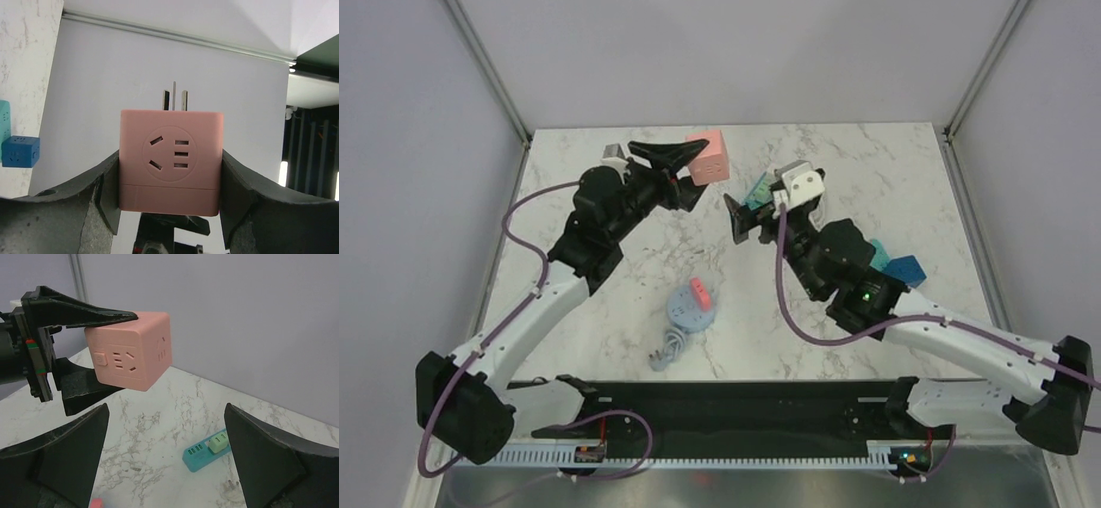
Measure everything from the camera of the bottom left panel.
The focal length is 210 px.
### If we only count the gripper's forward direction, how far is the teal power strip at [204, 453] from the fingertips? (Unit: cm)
Around 11.1cm forward.

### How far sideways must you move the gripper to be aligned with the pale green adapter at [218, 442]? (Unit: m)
I'd say 0.116m to the right.

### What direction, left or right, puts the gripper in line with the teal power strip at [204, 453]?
Right, that's it.

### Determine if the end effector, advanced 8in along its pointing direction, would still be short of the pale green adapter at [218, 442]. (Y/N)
N

